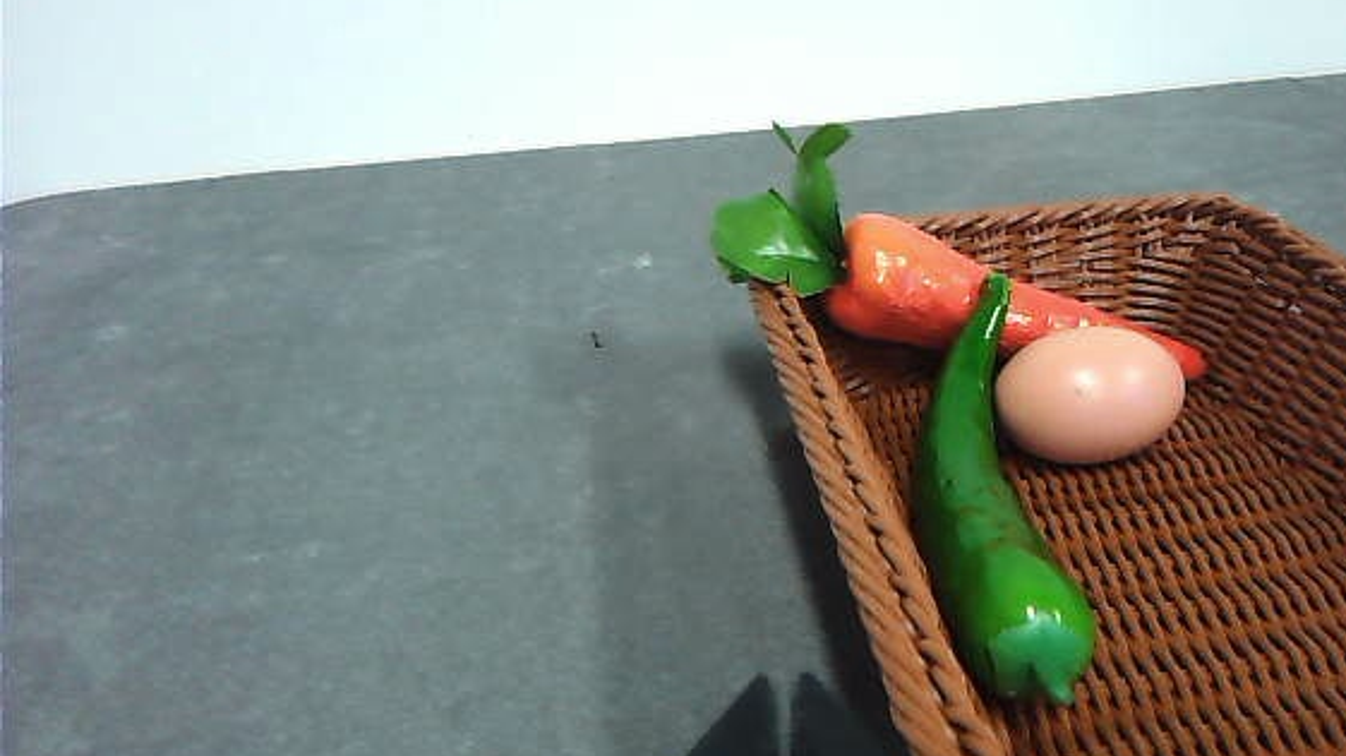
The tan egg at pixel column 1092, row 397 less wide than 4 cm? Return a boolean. false
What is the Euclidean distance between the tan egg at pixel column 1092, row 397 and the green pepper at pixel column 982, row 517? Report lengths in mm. They're about 73 mm apart.
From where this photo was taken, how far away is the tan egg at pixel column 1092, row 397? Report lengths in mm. Looks like 337 mm.
